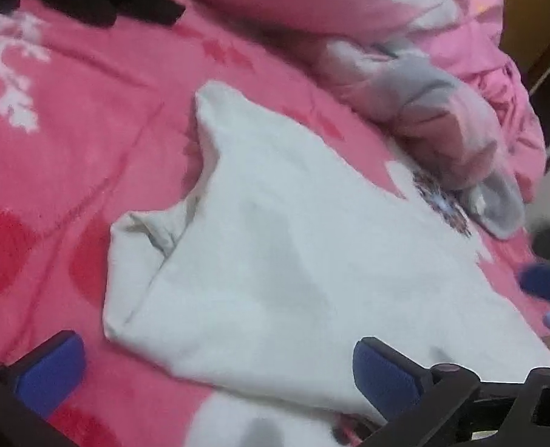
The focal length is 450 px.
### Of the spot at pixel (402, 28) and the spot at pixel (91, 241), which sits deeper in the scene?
The spot at pixel (402, 28)

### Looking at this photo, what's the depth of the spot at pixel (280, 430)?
166 mm

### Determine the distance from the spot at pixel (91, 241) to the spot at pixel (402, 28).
664 mm

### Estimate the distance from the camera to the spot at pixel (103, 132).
231 mm

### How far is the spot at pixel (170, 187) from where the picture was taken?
235 mm

